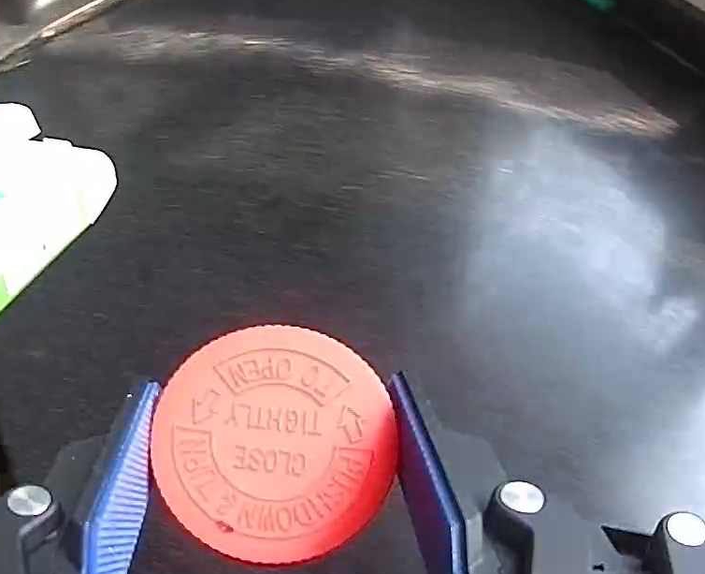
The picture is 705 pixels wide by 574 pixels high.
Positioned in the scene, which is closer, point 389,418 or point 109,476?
point 109,476

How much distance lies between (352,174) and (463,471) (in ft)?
0.814

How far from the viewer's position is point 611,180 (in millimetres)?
309

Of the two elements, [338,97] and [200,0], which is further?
[200,0]

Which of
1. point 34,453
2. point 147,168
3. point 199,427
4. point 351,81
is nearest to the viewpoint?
point 199,427

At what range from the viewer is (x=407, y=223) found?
30.0cm

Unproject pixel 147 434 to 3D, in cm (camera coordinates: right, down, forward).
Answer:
(-3.9, 2.9, 10.4)

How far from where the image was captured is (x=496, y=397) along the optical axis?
0.824ft

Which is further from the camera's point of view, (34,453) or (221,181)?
(221,181)

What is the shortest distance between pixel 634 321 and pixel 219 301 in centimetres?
21.0

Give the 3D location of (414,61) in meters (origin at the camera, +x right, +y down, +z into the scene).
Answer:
(0.045, -0.151, 0.367)

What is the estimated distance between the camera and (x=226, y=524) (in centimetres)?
9.9

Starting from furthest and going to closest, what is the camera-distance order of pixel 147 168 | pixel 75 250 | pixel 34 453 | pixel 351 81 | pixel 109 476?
1. pixel 351 81
2. pixel 147 168
3. pixel 75 250
4. pixel 34 453
5. pixel 109 476

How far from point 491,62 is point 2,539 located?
38.3 centimetres

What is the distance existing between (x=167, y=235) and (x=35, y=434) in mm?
130

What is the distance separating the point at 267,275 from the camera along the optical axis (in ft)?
0.947

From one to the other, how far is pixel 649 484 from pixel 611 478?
0.020 m

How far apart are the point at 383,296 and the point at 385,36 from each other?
21.0cm

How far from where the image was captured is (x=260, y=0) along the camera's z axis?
0.418m

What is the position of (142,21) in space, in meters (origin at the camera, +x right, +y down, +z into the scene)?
(-0.171, -0.221, 0.418)

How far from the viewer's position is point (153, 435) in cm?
10.5

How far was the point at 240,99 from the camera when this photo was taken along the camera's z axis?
35.6 cm

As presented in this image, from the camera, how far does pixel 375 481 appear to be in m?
0.105
